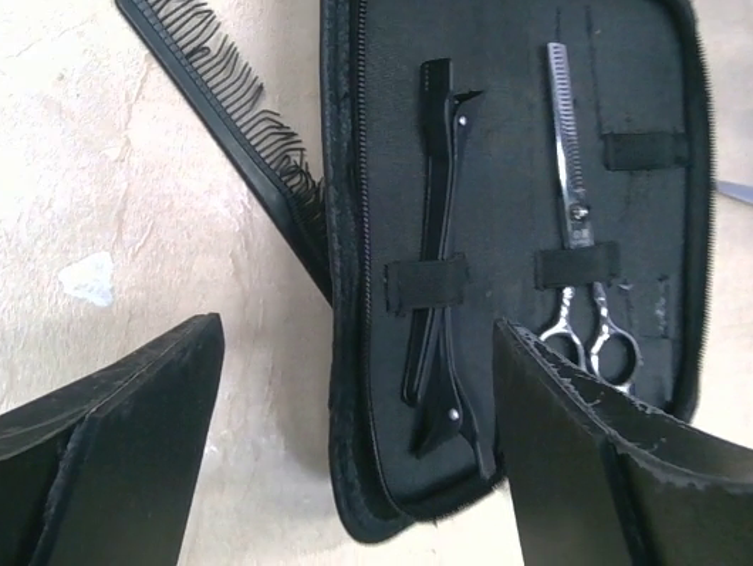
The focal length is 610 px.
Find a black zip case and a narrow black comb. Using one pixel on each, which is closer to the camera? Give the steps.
Black zip case: pixel (446, 7), depth ≈ 22.8 cm
Narrow black comb: pixel (166, 12), depth ≈ 20.3 cm
Depths: 20.3 < 22.8
Answer: narrow black comb
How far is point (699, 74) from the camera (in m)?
0.278
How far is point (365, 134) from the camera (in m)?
0.196
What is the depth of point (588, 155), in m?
0.261
